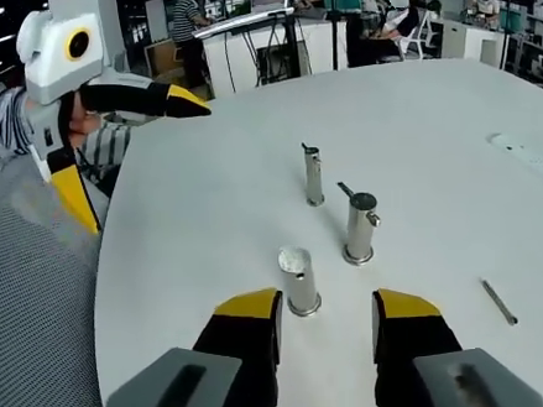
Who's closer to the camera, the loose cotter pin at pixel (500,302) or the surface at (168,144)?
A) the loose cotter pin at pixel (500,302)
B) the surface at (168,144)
A
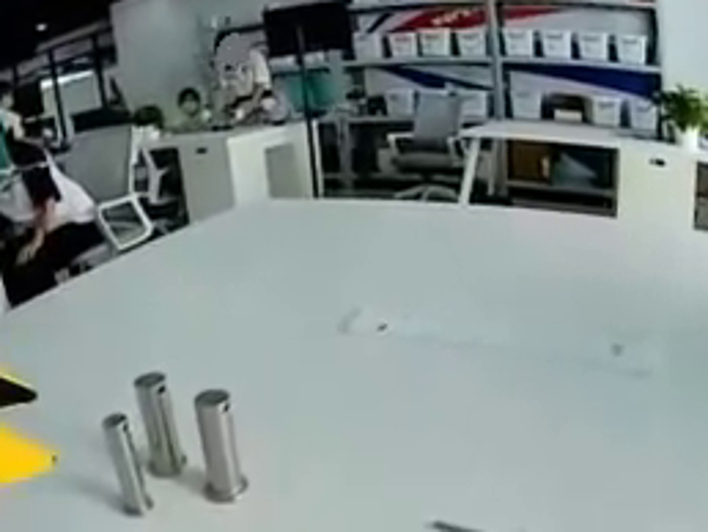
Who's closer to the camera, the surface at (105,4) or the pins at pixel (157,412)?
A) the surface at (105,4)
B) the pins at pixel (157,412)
B
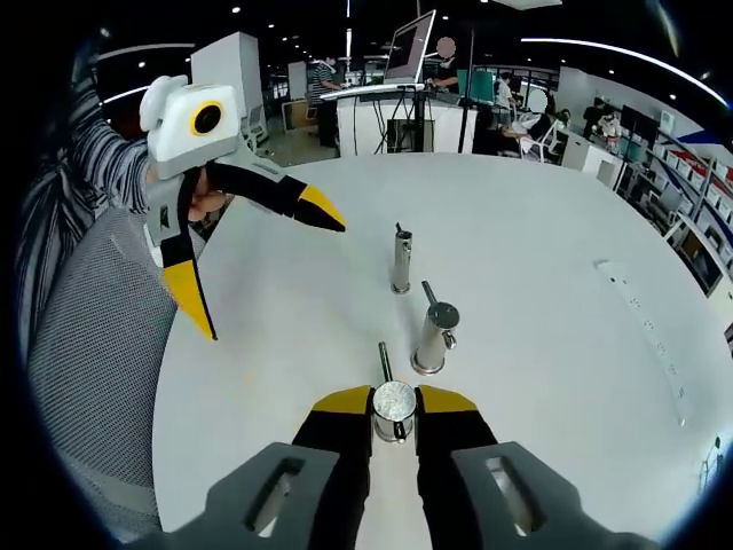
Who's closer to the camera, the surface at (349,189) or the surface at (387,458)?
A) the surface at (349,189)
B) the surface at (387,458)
B
